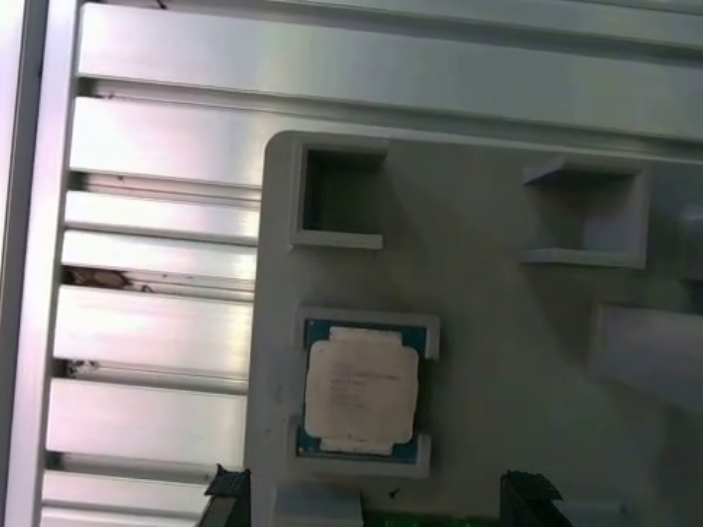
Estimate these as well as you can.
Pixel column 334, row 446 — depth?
224 millimetres
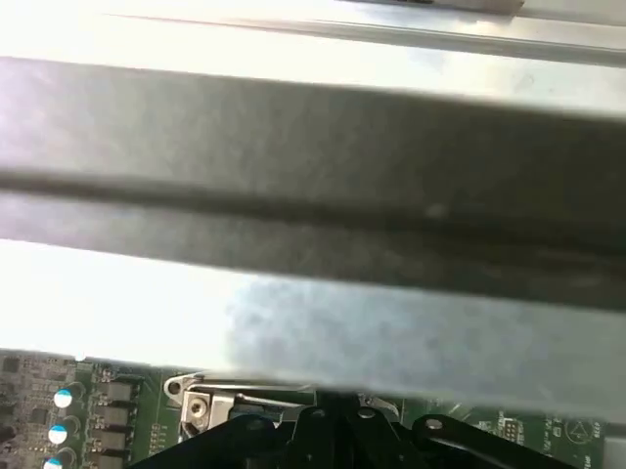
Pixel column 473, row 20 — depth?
207 millimetres
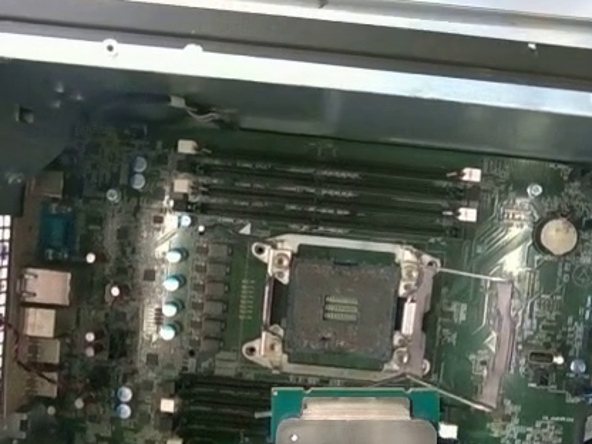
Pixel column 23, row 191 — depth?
283 millimetres
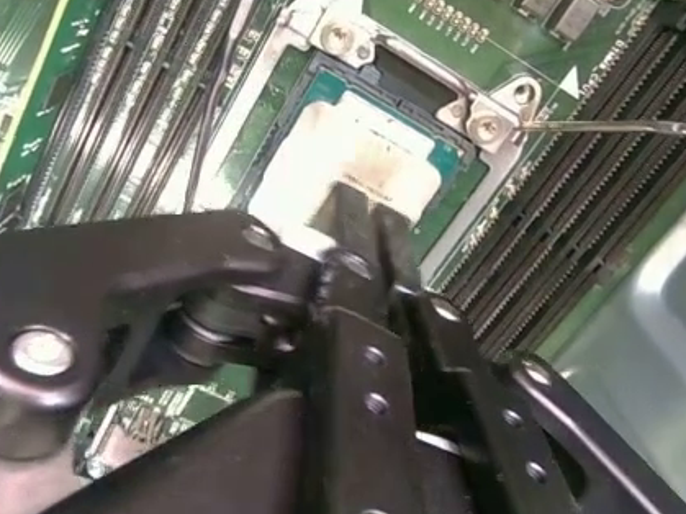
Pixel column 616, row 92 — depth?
178 millimetres
